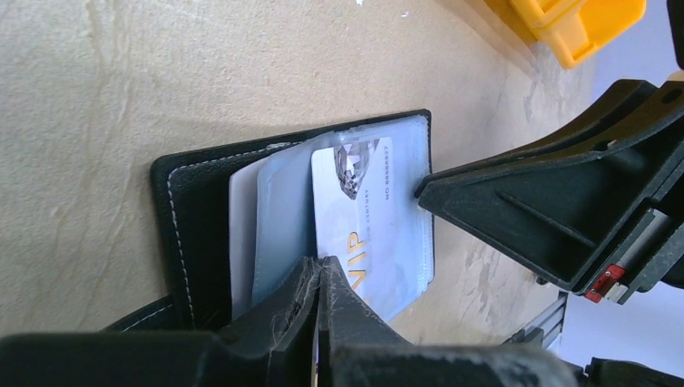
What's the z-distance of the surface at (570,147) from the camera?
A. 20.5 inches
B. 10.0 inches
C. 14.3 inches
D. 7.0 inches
D
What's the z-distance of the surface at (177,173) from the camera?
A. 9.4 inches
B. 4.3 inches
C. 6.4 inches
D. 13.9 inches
B
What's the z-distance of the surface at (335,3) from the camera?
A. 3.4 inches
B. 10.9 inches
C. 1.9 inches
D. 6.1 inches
D
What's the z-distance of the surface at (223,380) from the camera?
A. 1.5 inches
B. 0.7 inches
A
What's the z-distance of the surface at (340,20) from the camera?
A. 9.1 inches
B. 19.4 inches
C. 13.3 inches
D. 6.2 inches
D
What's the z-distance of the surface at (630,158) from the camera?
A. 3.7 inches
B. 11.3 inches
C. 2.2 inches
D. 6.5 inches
D
